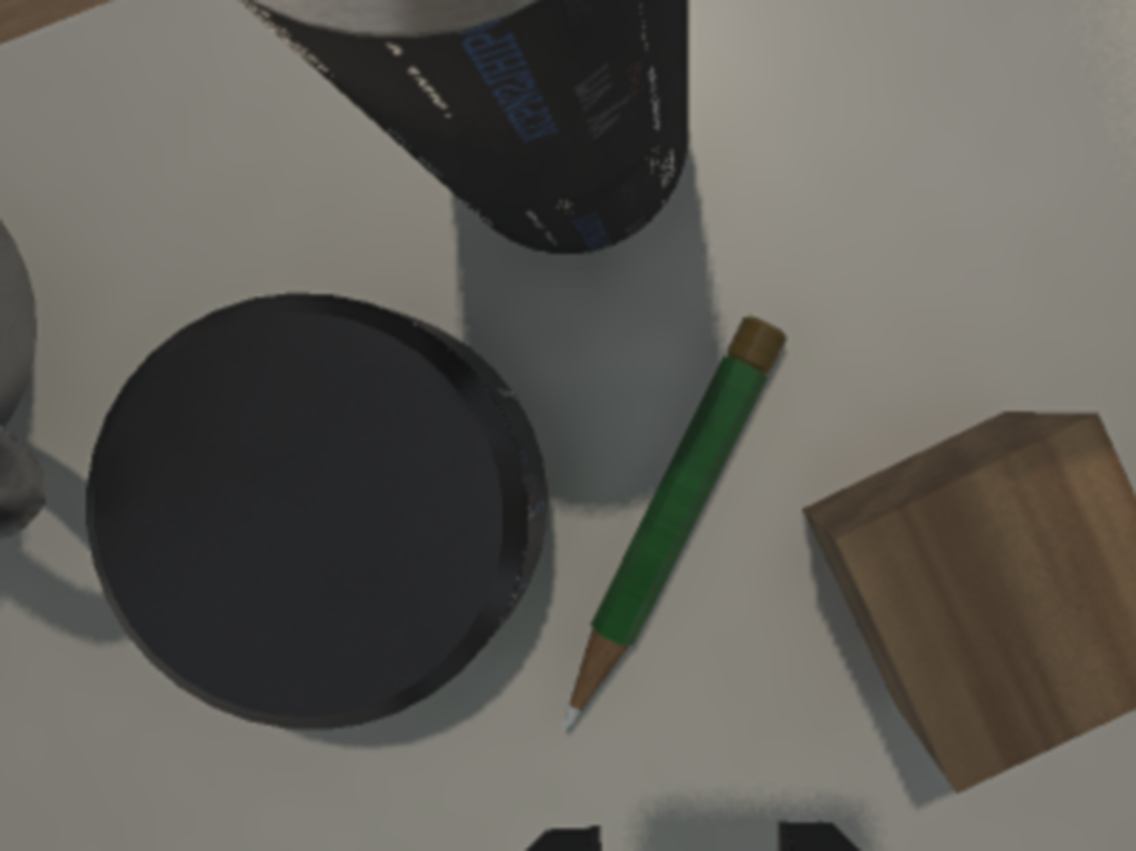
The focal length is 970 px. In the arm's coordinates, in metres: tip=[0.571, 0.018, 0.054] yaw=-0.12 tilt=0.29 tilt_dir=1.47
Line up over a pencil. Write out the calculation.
Pencil: pixel (677, 504)
Spot straight below the gripper: (689, 629)
Error right in the picture ~ -0.002 m
Error up in the picture ~ 0.030 m
Picture right, in the arm's axes = (cos(yaw), sin(yaw)) = (cos(-0.12), sin(-0.12)) = (0.993, -0.120)
Picture up, in the arm's axes = (-sin(yaw), cos(yaw)) = (0.120, 0.993)
Move = error right * picture right + error up * picture up = -0.002 * (0.993, -0.120) + 0.030 * (0.120, 0.993) = (0.002, 0.030) m
Goal = tip + move = (0.571, 0.018) + (0.002, 0.030) = (0.573, 0.048) m
Distance to move = sqrt(0.002**2 + 0.030**2) = 0.030 m
Lined up before the move (within 0.02 m)? 0.030 >= 0.02, so no
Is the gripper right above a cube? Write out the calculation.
Cube: pixel (1008, 589)
Spot straight below the gripper: (689, 629)
Error right in the picture ~ 0.056 m
Error up in the picture ~ 0.018 m
Picture right, in the arm's axes = (cos(yaw), sin(yaw)) = (cos(-0.12), sin(-0.12)) = (0.993, -0.120)
Picture up, in the arm's axes = (-sin(yaw), cos(yaw)) = (0.120, 0.993)
Move = error right * picture right + error up * picture up = 0.056 * (0.993, -0.120) + 0.018 * (0.120, 0.993) = (0.058, 0.011) m
Goal = tip + move = (0.571, 0.018) + (0.058, 0.011) = (0.629, 0.029) m
Distance to move = sqrt(0.058**2 + 0.011**2) = 0.059 m
Lined up (within 0.02 m)? 0.059 >= 0.02, so no
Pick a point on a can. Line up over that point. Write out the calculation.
Can: pixel (315, 509)
Spot straight below the gripper: (689, 629)
Error right in the picture ~ -0.070 m
Error up in the picture ~ 0.033 m
Picture right, in the arm's axes = (cos(yaw), sin(yaw)) = (cos(-0.12), sin(-0.12)) = (0.993, -0.120)
Picture up, in the arm's axes = (-sin(yaw), cos(yaw)) = (0.120, 0.993)
Move = error right * picture right + error up * picture up = -0.070 * (0.993, -0.120) + 0.033 * (0.120, 0.993) = (-0.066, 0.041) m
Goal = tip + move = (0.571, 0.018) + (-0.066, 0.041) = (0.505, 0.059) m
Distance to move = sqrt((-0.066)**2 + 0.041**2) = 0.078 m
Lined up before the move (within 0.02 m)? 0.078 >= 0.02, so no
